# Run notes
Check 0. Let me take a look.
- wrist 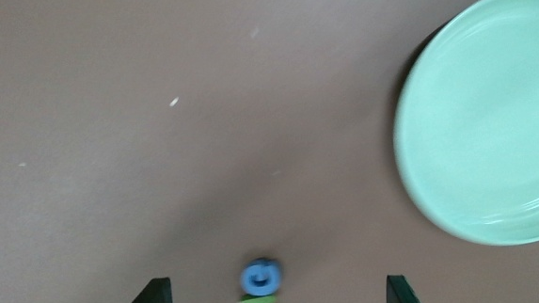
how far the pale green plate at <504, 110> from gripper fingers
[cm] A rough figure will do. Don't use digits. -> twenty-three centimetres
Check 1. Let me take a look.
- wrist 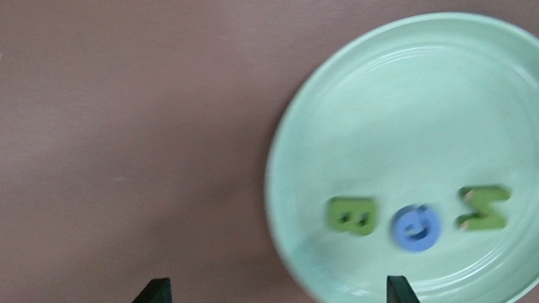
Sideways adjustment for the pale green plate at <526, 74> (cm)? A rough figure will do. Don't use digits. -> fourteen centimetres to the right
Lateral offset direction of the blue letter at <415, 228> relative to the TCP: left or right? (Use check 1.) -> right
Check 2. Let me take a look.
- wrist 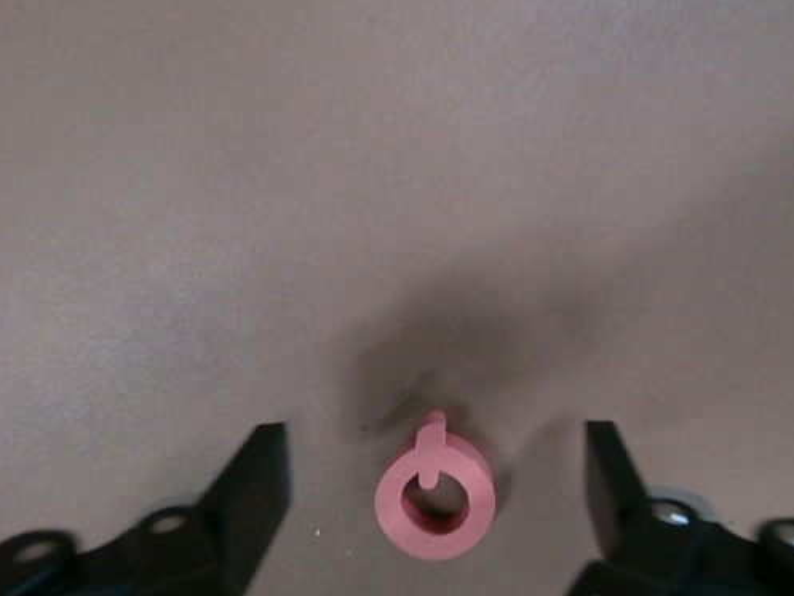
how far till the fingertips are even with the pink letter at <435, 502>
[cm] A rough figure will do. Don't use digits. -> one centimetre
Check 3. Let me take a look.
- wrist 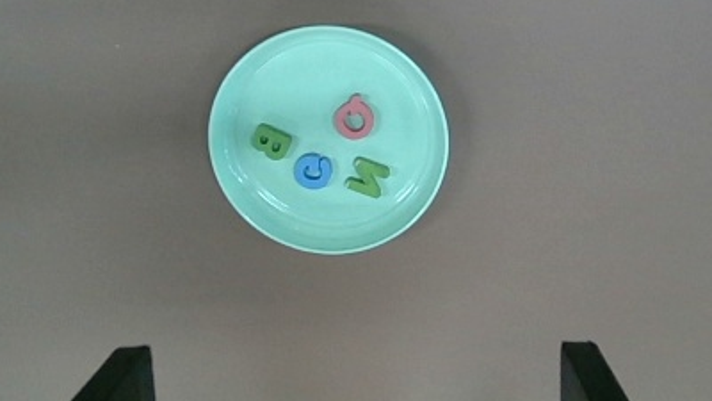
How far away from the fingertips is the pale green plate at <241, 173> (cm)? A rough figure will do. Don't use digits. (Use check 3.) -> forty-five centimetres
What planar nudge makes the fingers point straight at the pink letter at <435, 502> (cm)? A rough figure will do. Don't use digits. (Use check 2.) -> zero centimetres to the left and two centimetres down
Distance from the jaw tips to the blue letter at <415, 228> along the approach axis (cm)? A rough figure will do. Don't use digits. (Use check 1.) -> eight centimetres
